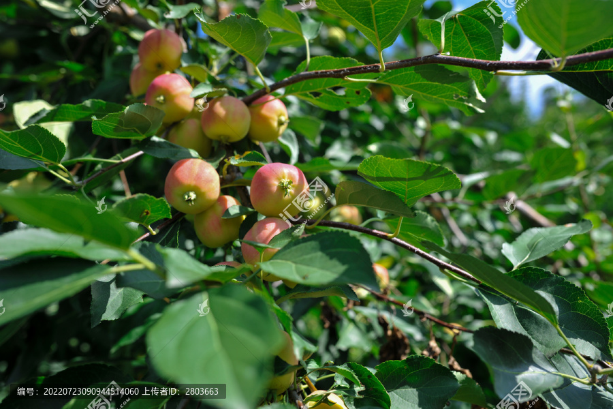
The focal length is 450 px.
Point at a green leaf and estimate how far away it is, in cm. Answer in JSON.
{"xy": [500, 282], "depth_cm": 26.2}
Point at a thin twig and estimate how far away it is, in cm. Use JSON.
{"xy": [394, 241], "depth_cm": 32.7}
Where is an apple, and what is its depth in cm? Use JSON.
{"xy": [289, 360], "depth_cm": 27.7}
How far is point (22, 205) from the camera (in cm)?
19.3
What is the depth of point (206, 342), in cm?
19.8
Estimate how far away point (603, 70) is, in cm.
28.4
